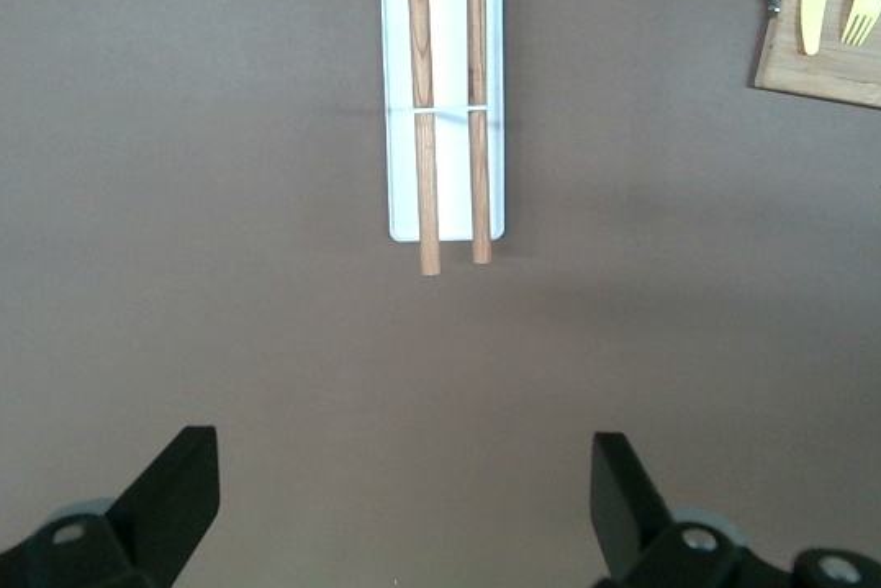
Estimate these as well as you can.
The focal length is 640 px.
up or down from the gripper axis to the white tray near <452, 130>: up
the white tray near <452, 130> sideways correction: 0.016 meters right
